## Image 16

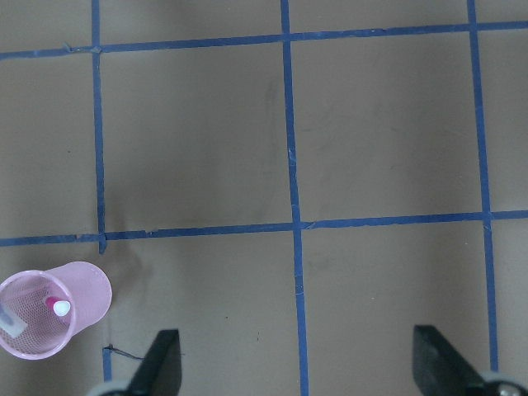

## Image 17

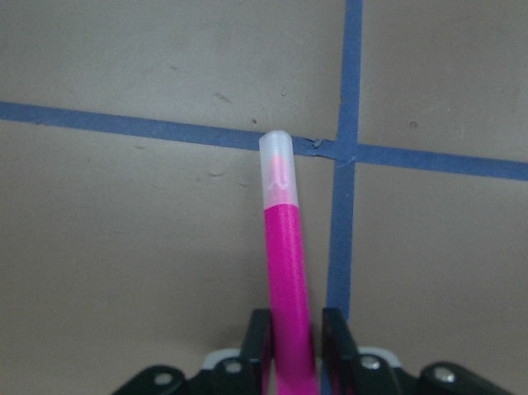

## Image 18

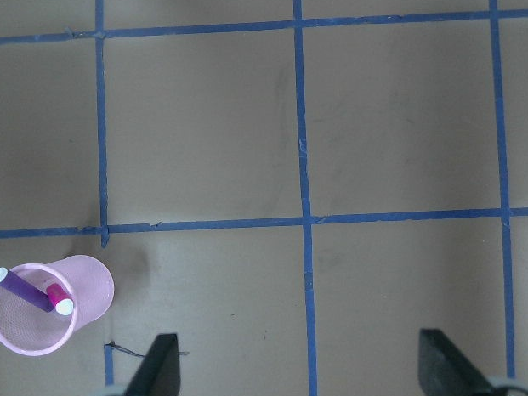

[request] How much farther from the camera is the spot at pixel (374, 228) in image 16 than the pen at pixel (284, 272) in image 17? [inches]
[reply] 13.0 in.
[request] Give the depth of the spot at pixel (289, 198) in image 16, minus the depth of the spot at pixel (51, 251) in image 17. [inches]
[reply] 12.5 in.
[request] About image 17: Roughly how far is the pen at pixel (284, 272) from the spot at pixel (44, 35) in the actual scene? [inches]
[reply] 7.2 in.
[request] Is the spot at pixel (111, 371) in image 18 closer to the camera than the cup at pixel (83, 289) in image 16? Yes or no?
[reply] No.
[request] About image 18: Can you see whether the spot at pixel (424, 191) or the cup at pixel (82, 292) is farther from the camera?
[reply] The spot at pixel (424, 191).
